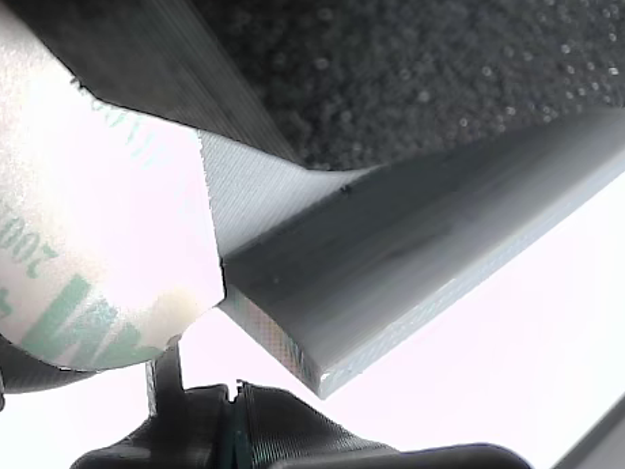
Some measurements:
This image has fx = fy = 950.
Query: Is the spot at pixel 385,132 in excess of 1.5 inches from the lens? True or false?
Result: true
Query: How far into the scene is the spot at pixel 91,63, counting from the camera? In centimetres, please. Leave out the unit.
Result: 6.6
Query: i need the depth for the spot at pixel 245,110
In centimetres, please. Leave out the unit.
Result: 6.2
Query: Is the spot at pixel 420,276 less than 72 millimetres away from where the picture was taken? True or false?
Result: false
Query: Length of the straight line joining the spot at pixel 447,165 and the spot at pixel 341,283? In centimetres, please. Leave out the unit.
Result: 2.9
